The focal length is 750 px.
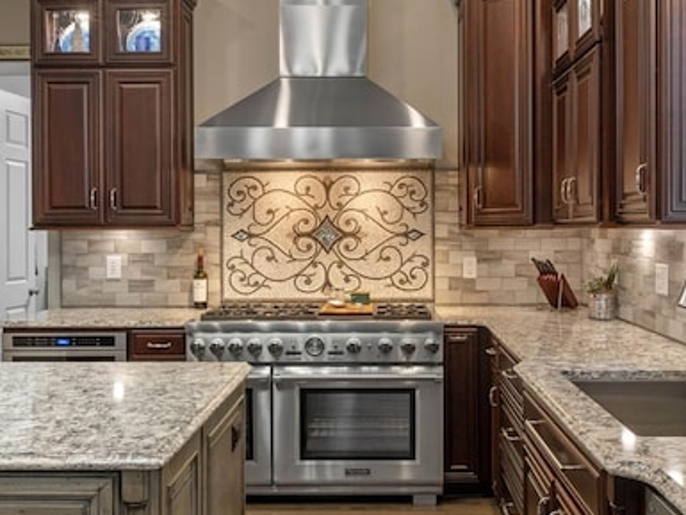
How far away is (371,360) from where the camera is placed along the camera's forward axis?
3596 mm

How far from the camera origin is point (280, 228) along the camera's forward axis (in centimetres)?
428

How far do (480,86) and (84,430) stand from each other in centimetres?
271

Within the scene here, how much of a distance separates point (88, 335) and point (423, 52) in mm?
2344

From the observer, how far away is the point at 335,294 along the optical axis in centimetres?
428

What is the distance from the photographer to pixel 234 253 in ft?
14.1

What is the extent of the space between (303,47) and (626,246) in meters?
1.96

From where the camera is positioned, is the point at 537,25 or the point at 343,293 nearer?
the point at 537,25

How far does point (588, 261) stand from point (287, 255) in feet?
5.57

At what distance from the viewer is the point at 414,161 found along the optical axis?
3.91 metres

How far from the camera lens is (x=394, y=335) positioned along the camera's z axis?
11.8ft

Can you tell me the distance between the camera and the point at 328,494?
3.68m

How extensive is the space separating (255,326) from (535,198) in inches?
58.7

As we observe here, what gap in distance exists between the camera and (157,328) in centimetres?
368

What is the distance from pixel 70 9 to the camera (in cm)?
393

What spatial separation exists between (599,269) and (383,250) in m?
1.19

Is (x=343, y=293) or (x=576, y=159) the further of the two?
(x=343, y=293)

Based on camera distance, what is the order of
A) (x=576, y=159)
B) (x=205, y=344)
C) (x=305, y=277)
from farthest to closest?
(x=305, y=277) > (x=205, y=344) > (x=576, y=159)

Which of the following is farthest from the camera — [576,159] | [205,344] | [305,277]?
[305,277]

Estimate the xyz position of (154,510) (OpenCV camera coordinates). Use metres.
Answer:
(-0.38, 0.51, 1.55)

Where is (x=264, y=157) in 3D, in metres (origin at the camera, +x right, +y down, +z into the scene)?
(-0.38, -0.49, 3.63)

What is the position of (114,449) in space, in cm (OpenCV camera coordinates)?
(-46, 38, 153)

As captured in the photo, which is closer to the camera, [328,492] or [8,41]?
[328,492]
